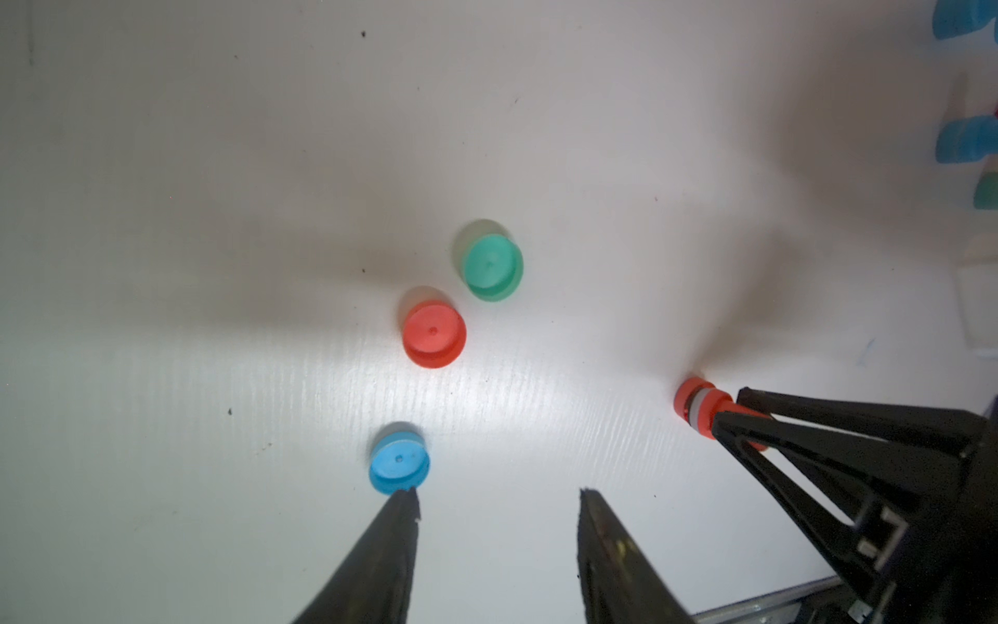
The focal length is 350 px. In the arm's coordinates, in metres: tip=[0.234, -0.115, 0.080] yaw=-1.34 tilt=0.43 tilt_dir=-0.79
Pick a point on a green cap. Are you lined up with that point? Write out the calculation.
Green cap: at (492, 266)
Spot straight below the gripper: (439, 391)
Gap right in the image ≈ 0.024 m
Gap up in the image ≈ 0.053 m
Image right, in the arm's axes = (cos(yaw), sin(yaw)) = (cos(-1.34), sin(-1.34)) = (0.229, -0.973)
Image up, in the arm's axes = (-sin(yaw), cos(yaw)) = (0.973, 0.229)
Move = gap right × image right + gap up × image up = 0.024 × (0.229, -0.973) + 0.053 × (0.973, 0.229) = (0.057, -0.011) m
New position = tip + move = (0.234, -0.115) + (0.057, -0.011) = (0.291, -0.126) m
Length of the move = √(0.057² + (-0.011)²) = 0.058 m
Lined up (within 0.02 m)? 0.058 ≥ 0.02, so no
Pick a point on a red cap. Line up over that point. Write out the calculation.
Red cap: at (432, 334)
Spot straight below the gripper: (439, 391)
Gap right in the image ≈ -0.003 m
Gap up in the image ≈ 0.027 m
Image right, in the arm's axes = (cos(yaw), sin(yaw)) = (cos(-1.34), sin(-1.34)) = (0.229, -0.973)
Image up, in the arm's axes = (-sin(yaw), cos(yaw)) = (0.973, 0.229)
Move = gap right × image right + gap up × image up = -0.003 × (0.229, -0.973) + 0.027 × (0.973, 0.229) = (0.026, 0.009) m
New position = tip + move = (0.234, -0.115) + (0.026, 0.009) = (0.260, -0.106) m
Length of the move = √(0.026² + 0.009²) = 0.028 m
Lined up already (within 0.02 m)? 0.028 ≥ 0.02, so no
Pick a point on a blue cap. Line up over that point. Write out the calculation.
Blue cap: at (398, 464)
Spot straight below the gripper: (439, 391)
Gap right in the image ≈ -0.020 m
Gap up in the image ≈ -0.029 m
Image right, in the arm's axes = (cos(yaw), sin(yaw)) = (cos(-1.34), sin(-1.34)) = (0.229, -0.973)
Image up, in the arm's axes = (-sin(yaw), cos(yaw)) = (0.973, 0.229)
Move = gap right × image right + gap up × image up = -0.020 × (0.229, -0.973) + (-0.029) × (0.973, 0.229) = (-0.033, 0.013) m
New position = tip + move = (0.234, -0.115) + (-0.033, 0.013) = (0.201, -0.102) m
Length of the move = √((-0.033)² + 0.013²) = 0.035 m
Lined up already (within 0.02 m)? 0.035 ≥ 0.02, so no
